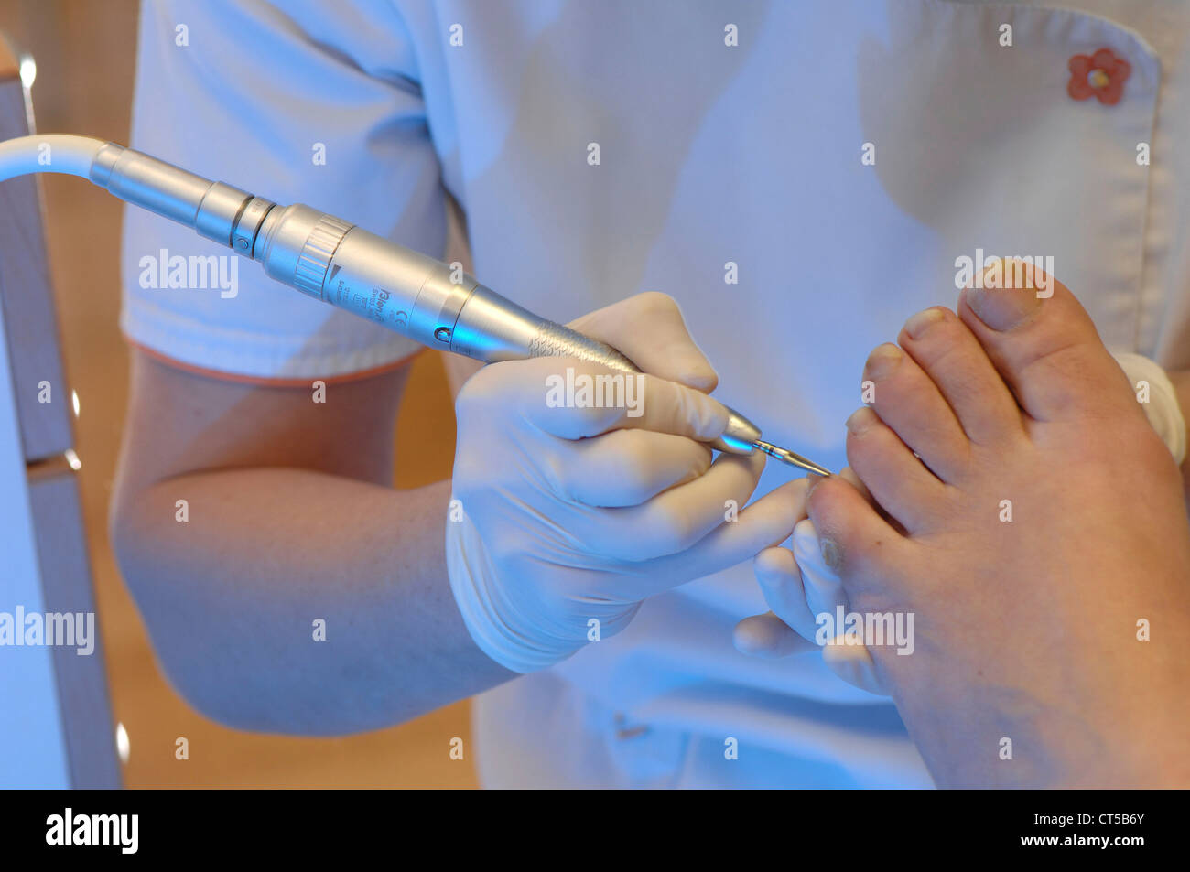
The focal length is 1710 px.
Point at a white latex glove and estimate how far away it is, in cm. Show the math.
Position in the image: (596, 494)
Edge pixels: (468, 626), (714, 376)
Apparent span = √((714 - 468)² + (626 - 376)²) = 351 px
True span ≈ 7.5 cm
Depth = focal length × true span / apparent span = 1710 × 7.5 / 351 = 36.5 cm
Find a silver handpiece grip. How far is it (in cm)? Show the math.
Position in the image: (362, 272)
Edge pixels: (95, 162), (757, 438)
Apparent span = √((757 - 95)² + (438 - 162)²) = 717 px
True span ≈ 14.3 cm
Depth = focal length × true span / apparent span = 1710 × 14.3 / 717 = 34.1 cm
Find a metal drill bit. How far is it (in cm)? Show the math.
Position in the image: (790, 458)
Edge pixels: (752, 443), (831, 474)
Apparent span = √((831 - 752)² + (474 - 443)²) = 85 px
True span ≈ 1.8 cm
Depth = focal length × true span / apparent span = 1710 × 1.8 / 85 = 36.2 cm
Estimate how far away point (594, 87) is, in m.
0.416
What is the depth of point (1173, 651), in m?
0.353
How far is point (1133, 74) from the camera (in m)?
0.399
